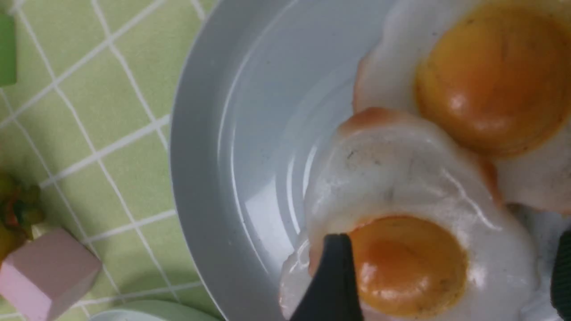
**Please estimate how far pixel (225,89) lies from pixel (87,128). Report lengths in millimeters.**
98

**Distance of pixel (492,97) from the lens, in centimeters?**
10.5

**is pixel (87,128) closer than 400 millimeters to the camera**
yes

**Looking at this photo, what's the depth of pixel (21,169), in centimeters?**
24.9

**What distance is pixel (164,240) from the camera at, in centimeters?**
20.9

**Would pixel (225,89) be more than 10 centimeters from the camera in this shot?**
yes

